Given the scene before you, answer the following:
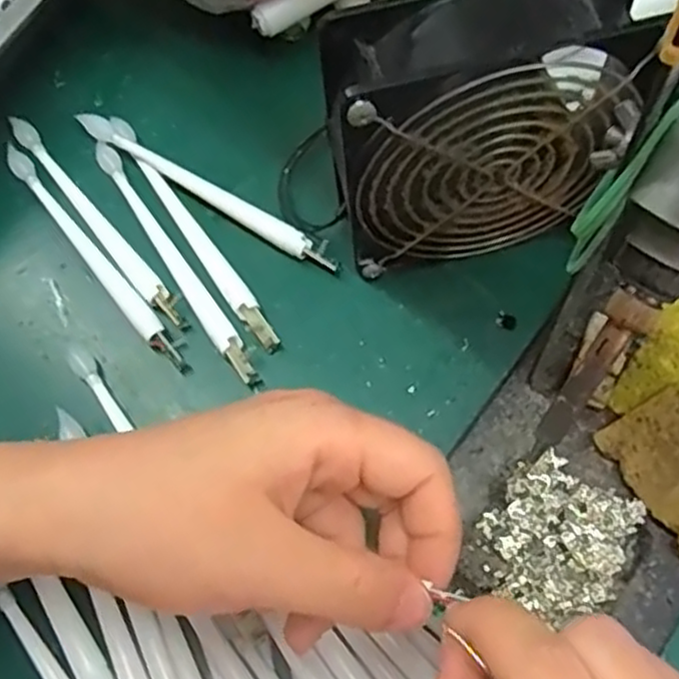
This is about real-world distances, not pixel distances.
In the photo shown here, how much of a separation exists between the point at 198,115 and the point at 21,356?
0.153 m

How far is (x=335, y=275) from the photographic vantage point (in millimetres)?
338

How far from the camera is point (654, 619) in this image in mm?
260

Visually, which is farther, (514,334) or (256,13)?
(256,13)

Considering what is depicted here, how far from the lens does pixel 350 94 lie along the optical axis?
0.229 meters

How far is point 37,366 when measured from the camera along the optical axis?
13.12 inches

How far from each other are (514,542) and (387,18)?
0.197m

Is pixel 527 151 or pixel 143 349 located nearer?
pixel 527 151

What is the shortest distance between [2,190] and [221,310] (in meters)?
0.143

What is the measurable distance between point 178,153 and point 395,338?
160 millimetres

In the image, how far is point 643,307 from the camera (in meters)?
0.188

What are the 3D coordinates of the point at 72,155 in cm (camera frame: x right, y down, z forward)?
(-13.9, -9.6, 37.5)

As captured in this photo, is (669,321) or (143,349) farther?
(143,349)

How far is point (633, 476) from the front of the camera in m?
0.273

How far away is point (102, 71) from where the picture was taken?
39.7cm

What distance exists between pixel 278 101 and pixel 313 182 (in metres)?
0.051

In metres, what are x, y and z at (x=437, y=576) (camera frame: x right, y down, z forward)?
(0.029, 0.070, 0.214)

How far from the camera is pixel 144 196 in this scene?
1.182 ft

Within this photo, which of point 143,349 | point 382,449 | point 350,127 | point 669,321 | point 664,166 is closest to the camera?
point 664,166

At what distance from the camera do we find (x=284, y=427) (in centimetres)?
20.0

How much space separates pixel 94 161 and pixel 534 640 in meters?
0.312

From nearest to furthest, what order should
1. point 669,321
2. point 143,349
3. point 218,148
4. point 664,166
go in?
point 664,166 < point 669,321 < point 143,349 < point 218,148

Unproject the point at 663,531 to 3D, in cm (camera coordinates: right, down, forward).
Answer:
(12.2, 7.2, 27.1)
